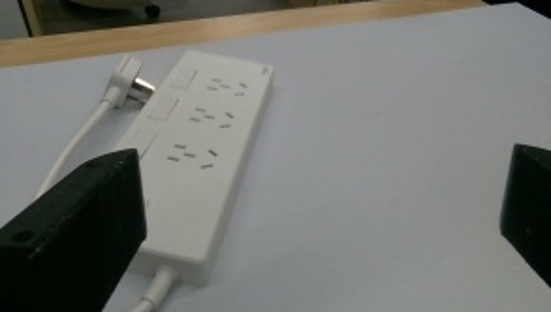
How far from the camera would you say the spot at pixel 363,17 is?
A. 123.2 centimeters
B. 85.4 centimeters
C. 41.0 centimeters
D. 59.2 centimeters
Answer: D
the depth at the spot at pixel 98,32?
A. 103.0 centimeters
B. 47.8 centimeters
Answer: B
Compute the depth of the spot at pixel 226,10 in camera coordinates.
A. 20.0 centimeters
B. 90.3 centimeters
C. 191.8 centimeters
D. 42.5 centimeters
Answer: C
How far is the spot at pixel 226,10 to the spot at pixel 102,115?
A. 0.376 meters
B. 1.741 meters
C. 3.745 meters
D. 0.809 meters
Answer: B
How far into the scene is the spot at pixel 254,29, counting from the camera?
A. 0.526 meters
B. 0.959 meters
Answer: A
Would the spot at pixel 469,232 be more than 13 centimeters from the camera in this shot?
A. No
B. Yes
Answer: B
